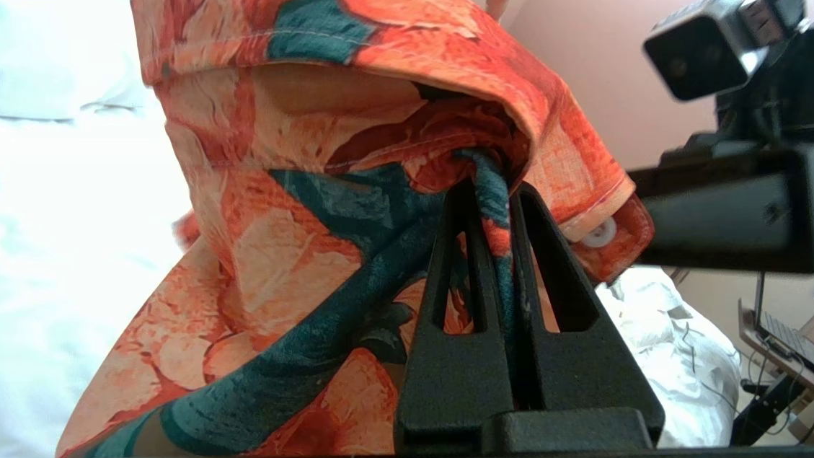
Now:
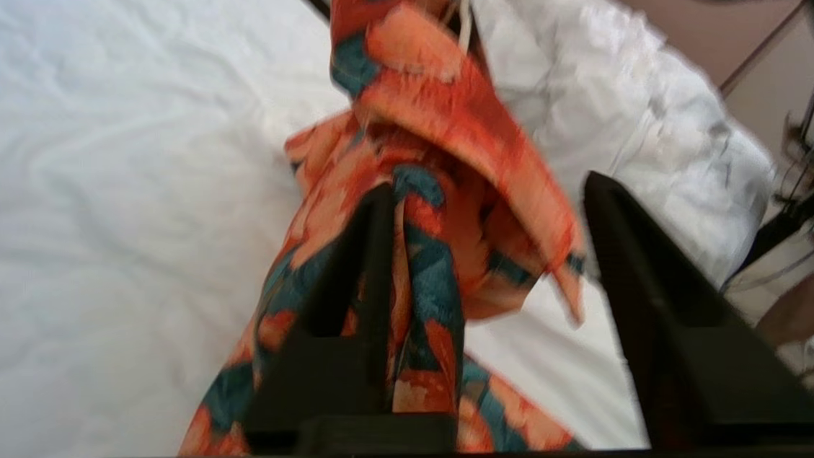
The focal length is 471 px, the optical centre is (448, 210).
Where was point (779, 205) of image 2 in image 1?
[750, 392]
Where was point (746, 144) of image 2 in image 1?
[707, 326]
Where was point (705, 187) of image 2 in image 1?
[672, 371]
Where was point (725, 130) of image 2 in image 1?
[684, 312]
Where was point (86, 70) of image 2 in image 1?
[38, 229]
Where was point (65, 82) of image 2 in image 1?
[11, 241]
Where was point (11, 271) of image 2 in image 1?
out of view
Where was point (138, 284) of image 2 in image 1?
out of view
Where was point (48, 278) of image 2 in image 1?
out of view
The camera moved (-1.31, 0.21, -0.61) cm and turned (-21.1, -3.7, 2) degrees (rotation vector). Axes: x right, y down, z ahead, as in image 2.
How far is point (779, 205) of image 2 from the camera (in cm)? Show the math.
In image 1: (750, 392)
Lens distortion: small
Corrected for the turn = (750, 392) rotated by (21.1, 3.7, -2) degrees = (776, 203)
Shift in x = 776 − 779 = -3 px, too small to triangulate
Estimated depth ≈ 138.0 cm
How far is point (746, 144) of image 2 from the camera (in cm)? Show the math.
In image 1: (707, 326)
Lens distortion: small
Corrected for the turn = (707, 326) rotated by (21.1, 3.7, -2) degrees = (744, 141)
Shift in y = 141 − 144 = -3 px, too small to triangulate
Estimated depth ≈ 147.9 cm
